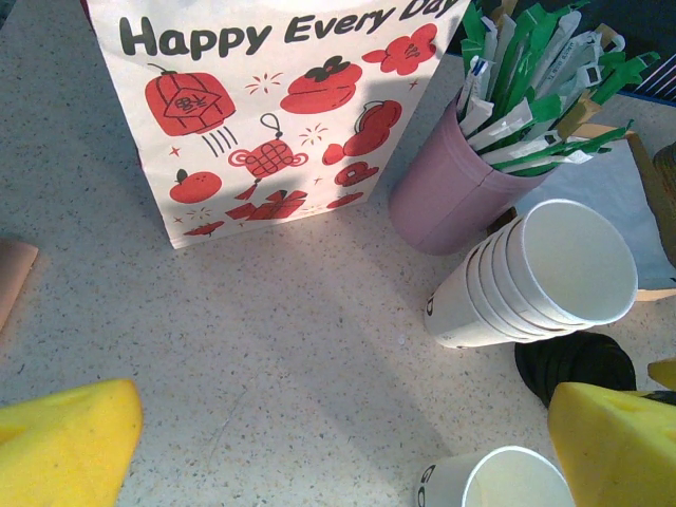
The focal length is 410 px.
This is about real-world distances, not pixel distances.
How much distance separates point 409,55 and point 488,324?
200mm

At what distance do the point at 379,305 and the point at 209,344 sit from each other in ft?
0.55

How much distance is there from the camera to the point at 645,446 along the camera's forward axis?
0.213 ft

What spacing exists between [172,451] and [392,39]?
34.3 centimetres

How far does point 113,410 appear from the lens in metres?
0.08

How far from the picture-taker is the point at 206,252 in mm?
398

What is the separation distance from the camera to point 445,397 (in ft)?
1.29

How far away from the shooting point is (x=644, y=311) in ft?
1.60

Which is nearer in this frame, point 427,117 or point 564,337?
point 564,337

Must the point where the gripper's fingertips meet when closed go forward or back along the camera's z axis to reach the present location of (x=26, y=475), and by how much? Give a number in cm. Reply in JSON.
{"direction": "back", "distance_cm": 3.1}

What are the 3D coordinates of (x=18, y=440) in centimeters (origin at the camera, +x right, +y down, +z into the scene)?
(-5.1, 3.0, 6.5)

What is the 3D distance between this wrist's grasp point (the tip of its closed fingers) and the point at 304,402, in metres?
0.29

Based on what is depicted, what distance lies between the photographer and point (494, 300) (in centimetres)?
29.2

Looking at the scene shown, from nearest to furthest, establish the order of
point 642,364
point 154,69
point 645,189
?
point 154,69 → point 642,364 → point 645,189

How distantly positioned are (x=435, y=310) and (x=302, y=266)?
0.14 metres

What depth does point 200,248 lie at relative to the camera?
1.308ft

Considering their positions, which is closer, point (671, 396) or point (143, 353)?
point (671, 396)

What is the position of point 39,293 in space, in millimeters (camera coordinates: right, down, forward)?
(-258, 35, 352)

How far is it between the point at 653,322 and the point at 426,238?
1.002 ft

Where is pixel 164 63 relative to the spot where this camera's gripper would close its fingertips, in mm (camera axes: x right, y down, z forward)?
(-85, -125, 103)

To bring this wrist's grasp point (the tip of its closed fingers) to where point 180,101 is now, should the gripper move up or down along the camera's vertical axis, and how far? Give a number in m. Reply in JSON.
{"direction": "up", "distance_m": 0.118}

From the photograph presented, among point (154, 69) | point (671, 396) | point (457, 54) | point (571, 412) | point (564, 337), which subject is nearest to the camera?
point (571, 412)

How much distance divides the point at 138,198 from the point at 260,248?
13.0 cm

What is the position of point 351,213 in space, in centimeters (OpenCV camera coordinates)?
(1.5, -4.3, 45.1)

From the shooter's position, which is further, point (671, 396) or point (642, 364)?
point (642, 364)

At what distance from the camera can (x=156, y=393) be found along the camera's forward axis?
34.2 centimetres

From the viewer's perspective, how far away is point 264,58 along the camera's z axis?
0.21 meters
